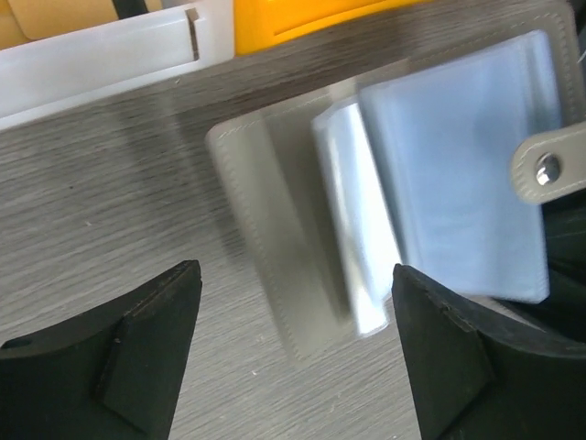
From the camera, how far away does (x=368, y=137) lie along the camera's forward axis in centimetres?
16.4

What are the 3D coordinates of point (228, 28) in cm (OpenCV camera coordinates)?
(-2.4, -7.0, 14.5)

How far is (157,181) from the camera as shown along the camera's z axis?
0.19m

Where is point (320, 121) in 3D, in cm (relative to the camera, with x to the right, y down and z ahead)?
(1.0, -3.6, 14.4)

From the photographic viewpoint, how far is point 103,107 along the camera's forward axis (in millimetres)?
175

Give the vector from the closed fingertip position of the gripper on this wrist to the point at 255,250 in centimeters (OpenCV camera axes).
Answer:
(-1.4, -0.8, -0.8)

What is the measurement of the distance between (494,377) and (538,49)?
116 mm

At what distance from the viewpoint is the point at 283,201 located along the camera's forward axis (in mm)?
144

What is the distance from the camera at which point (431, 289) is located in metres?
0.11

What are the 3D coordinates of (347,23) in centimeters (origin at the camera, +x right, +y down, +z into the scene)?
(2.9, -10.4, 20.7)

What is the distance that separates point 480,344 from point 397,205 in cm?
9.6

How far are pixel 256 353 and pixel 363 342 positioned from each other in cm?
7.6

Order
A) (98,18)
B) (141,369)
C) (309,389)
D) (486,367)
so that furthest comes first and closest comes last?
(309,389) → (98,18) → (141,369) → (486,367)

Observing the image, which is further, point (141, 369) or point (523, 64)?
point (523, 64)

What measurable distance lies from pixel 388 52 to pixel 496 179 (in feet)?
0.37

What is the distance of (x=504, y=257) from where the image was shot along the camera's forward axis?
6.03 inches

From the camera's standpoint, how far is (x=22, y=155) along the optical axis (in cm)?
16.8

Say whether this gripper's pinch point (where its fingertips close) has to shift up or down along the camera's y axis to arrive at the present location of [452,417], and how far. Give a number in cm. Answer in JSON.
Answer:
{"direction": "down", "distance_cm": 2.7}

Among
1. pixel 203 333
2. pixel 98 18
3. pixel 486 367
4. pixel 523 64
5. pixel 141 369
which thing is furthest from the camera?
pixel 203 333

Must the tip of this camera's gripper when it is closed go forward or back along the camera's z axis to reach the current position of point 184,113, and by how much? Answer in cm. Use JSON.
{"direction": "forward", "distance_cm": 3.9}

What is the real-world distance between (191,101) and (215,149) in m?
0.07

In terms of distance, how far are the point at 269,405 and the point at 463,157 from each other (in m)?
0.19

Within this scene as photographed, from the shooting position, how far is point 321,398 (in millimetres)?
267

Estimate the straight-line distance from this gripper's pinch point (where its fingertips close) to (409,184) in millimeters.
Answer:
59

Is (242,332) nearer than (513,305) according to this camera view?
No

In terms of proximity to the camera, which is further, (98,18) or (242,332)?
(242,332)

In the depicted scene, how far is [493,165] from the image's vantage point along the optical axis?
0.470ft
